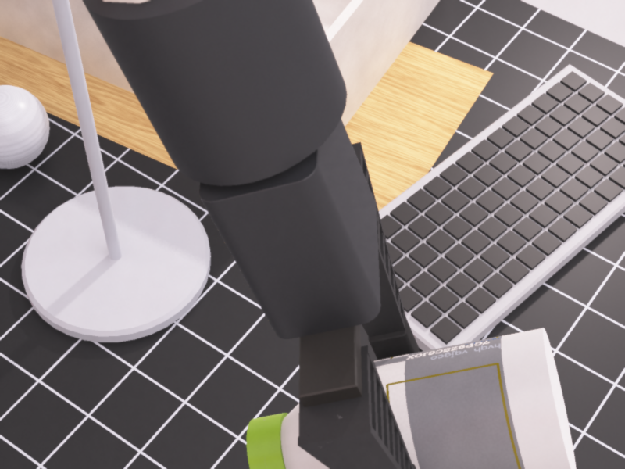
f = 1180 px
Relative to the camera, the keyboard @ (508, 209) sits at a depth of 917 mm.
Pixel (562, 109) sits 983 mm from the camera.
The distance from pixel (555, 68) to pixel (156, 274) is 404 mm.
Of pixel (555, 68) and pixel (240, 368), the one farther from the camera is pixel (555, 68).
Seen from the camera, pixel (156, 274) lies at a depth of 882 mm.
